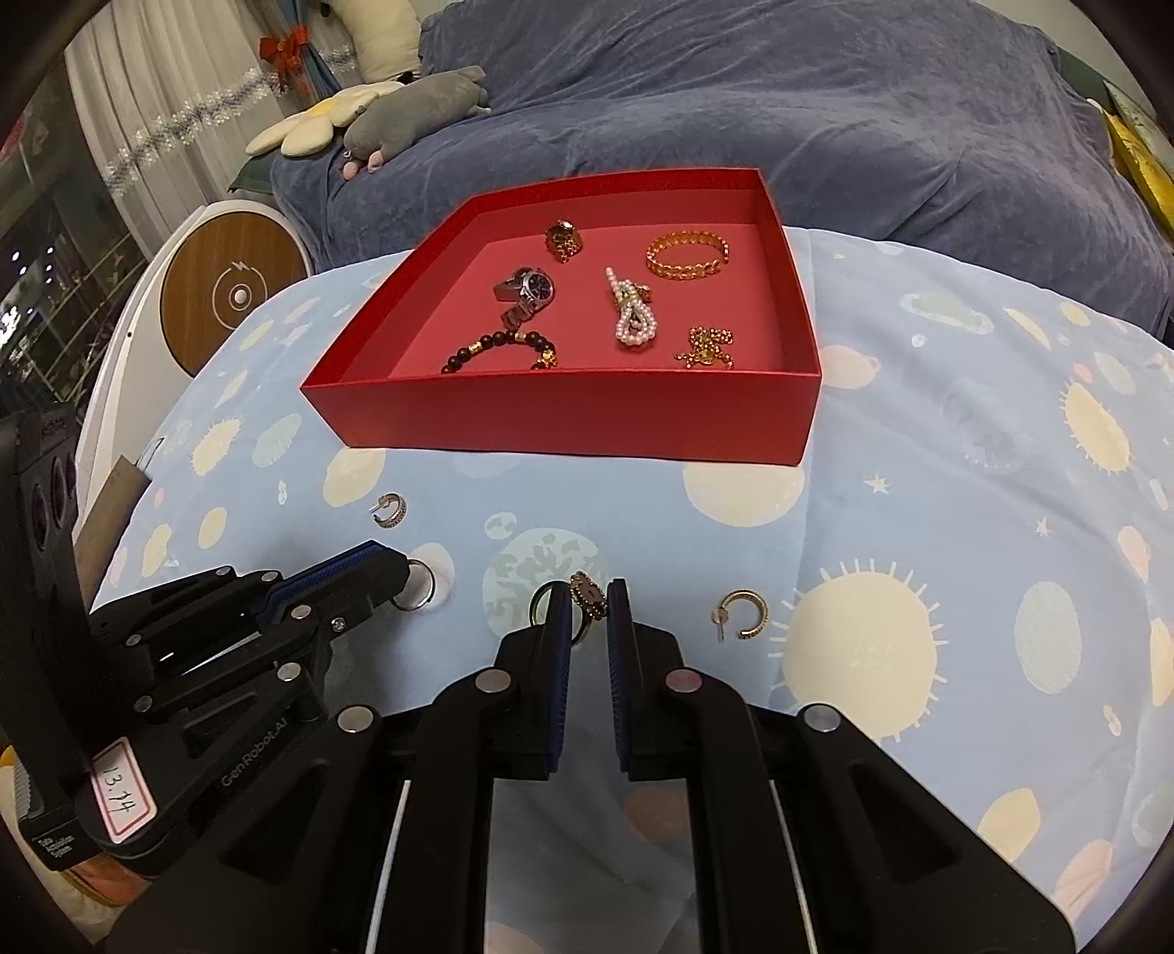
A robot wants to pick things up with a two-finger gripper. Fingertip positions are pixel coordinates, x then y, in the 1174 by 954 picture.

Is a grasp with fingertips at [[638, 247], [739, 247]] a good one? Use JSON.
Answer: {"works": true}

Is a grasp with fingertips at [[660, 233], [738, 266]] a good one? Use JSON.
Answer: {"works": false, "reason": "blocked"}

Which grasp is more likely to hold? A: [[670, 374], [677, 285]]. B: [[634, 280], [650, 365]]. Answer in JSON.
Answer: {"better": "B", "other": "misses"}

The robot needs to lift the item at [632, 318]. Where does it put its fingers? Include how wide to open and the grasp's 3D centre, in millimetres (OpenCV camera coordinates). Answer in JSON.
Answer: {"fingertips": [[582, 318], [685, 310]], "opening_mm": 59, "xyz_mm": [26, -92, 245]}

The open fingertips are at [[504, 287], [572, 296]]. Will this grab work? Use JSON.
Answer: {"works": true}

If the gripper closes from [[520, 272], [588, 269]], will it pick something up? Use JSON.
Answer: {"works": false, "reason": "misses"}

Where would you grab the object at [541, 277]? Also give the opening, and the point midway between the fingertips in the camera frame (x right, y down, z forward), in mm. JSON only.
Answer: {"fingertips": [[506, 293], [567, 292]], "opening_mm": 46, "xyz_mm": [-33, -119, 274]}

